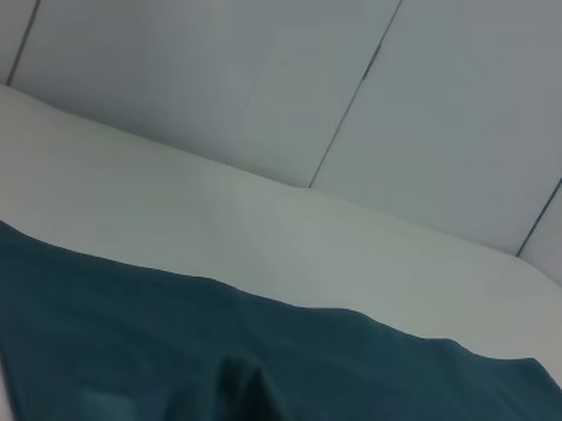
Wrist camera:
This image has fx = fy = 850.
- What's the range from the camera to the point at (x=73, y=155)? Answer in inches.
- 31.0in
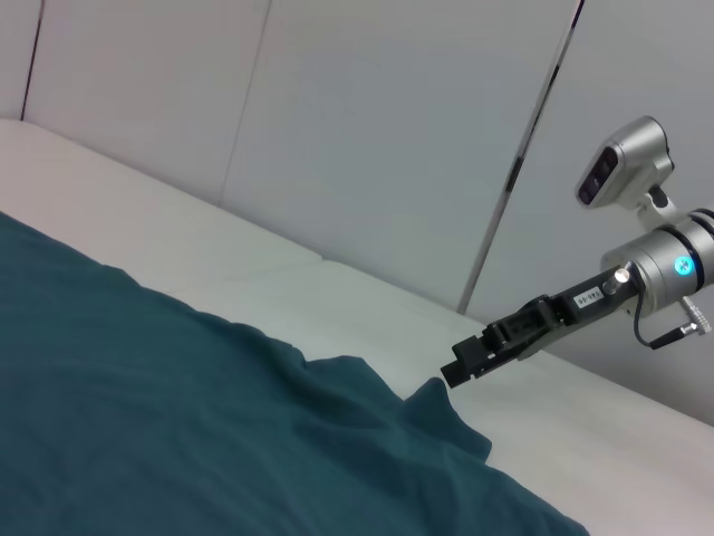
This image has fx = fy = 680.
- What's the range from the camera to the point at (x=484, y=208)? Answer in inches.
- 32.7in
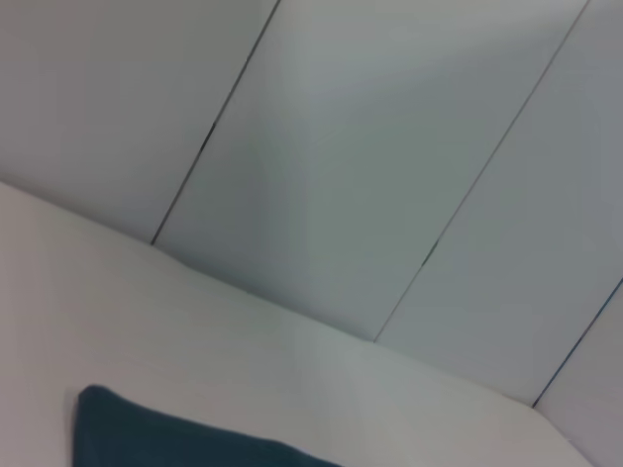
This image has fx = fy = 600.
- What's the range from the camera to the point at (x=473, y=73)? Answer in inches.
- 34.9in
